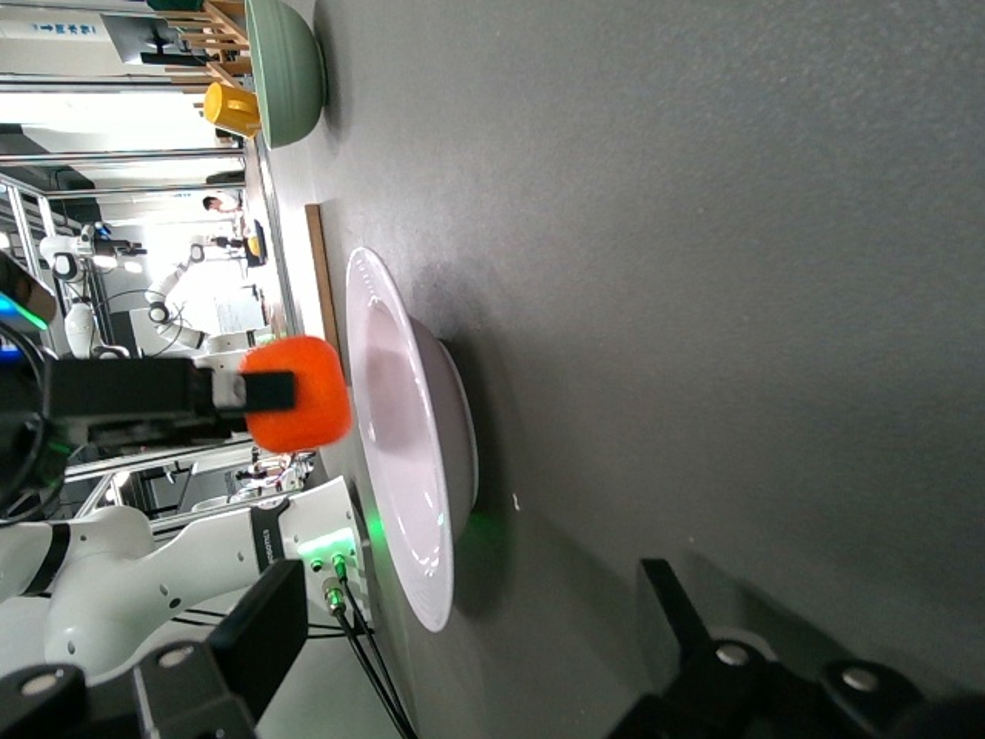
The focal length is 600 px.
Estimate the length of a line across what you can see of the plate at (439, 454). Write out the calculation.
True size: about 15.9 cm
Opposite edges: (374, 253), (453, 585)
Size in pixels = sqrt((453 - 374)^2 + (585 - 253)^2) = 341 px
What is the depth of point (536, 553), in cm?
25.2
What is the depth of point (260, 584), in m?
0.138
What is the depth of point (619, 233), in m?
0.163
